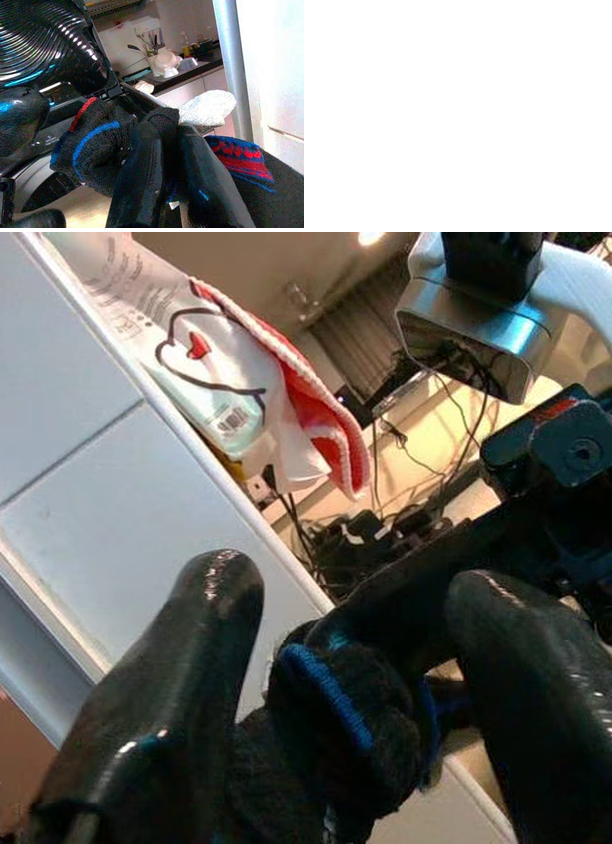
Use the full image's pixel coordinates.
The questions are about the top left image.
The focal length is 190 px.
So how far away from us is the point at (176, 93) in this picture?
A. 206.0 cm B. 103.4 cm C. 51.9 cm
B
How far away does the dark knitted sock near (95, 142) sit from the point where this was shot?
A. 10.0 cm B. 31.3 cm C. 17.7 cm D. 55.3 cm
A
Which is further into the scene, the point at (237, 123) or the point at (27, 104)?
A. the point at (237, 123) B. the point at (27, 104)
A
Camera-to-point at (67, 81) range?
A. 11.5 cm B. 19.7 cm C. 58.0 cm D. 33.8 cm
C
Work out how far the point at (79, 158) is from the camera's viewpoint.
A. 4.9 cm B. 7.0 cm C. 10.0 cm
C
